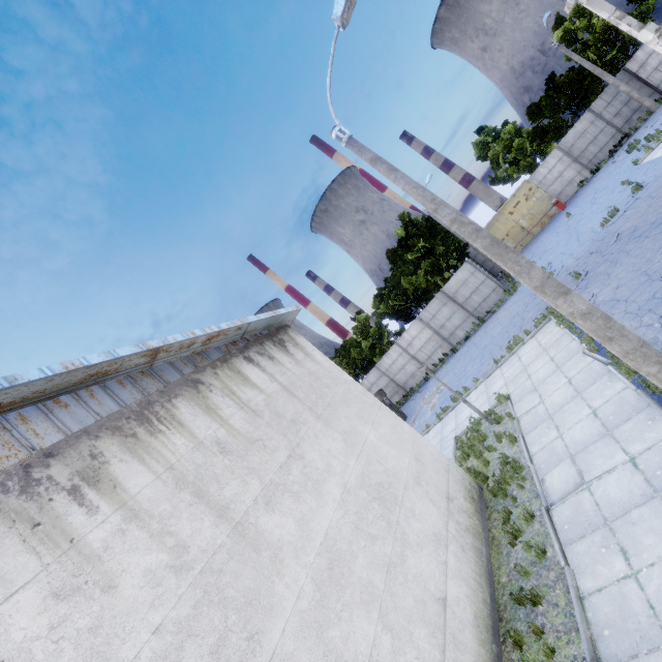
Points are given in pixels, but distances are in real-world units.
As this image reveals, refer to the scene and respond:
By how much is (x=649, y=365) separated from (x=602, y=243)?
40.3 feet

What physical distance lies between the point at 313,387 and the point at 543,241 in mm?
24832

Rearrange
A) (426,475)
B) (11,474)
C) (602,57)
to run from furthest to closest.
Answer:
1. (602,57)
2. (426,475)
3. (11,474)

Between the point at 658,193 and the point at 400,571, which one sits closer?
the point at 400,571

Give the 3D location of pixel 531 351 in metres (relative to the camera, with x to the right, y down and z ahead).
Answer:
(8.41, 0.85, 13.91)

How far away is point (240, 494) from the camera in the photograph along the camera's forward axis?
5.59 meters

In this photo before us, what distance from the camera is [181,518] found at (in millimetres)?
4812

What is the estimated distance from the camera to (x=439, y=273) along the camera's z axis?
88.3ft

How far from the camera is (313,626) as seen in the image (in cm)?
472

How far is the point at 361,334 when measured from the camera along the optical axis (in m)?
29.4

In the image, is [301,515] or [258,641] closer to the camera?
[258,641]

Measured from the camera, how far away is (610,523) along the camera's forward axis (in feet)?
19.9

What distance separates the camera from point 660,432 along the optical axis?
21.2 ft

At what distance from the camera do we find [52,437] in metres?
4.68

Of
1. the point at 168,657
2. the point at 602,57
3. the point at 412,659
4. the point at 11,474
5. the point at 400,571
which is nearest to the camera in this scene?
the point at 168,657

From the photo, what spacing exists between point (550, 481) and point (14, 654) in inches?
378

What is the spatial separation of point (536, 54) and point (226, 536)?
358 ft

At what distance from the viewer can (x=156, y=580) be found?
4.13 m

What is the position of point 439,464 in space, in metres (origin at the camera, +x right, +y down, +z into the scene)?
(3.17, 3.93, 9.70)

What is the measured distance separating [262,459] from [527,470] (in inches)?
286

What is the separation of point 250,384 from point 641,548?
7.69 m

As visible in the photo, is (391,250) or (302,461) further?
(391,250)

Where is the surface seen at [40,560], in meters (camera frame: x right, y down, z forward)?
(-3.24, 2.56, 3.70)
